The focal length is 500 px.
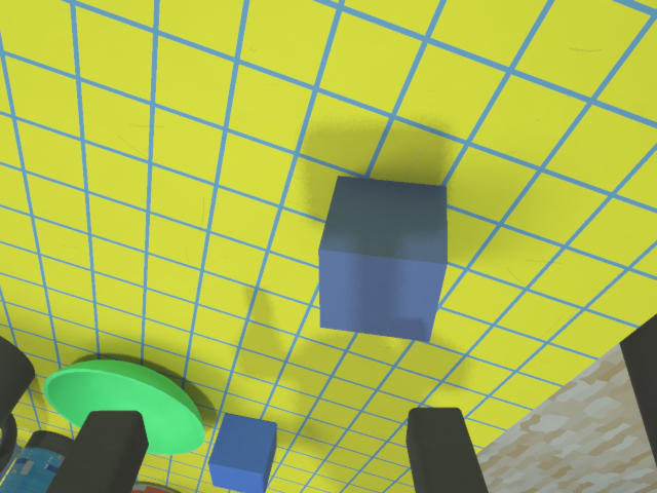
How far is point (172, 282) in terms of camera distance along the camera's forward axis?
10.28 inches

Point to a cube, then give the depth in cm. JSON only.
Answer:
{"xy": [383, 258], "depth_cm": 16.5}

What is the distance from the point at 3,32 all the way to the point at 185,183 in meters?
0.08

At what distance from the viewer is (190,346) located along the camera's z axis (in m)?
0.30

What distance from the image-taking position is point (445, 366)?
0.890 ft

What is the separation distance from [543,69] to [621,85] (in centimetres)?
2.5

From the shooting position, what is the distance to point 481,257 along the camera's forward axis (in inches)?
8.41

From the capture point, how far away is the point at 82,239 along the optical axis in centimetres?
24.9

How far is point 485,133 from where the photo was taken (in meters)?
0.17

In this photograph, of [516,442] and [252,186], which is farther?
[516,442]

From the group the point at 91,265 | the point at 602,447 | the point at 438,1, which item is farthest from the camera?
the point at 602,447

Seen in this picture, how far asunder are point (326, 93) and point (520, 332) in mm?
149

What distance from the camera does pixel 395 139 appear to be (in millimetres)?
182

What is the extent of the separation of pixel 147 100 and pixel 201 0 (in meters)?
0.05

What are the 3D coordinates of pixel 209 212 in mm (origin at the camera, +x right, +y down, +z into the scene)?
(-52, -15, 222)

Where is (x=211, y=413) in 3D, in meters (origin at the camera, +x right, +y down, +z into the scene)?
(-0.082, 0.118, 0.355)

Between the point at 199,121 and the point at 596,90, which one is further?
the point at 199,121

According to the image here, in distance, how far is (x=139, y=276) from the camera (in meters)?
0.26

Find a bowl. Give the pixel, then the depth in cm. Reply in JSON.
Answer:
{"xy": [127, 394], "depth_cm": 34.9}
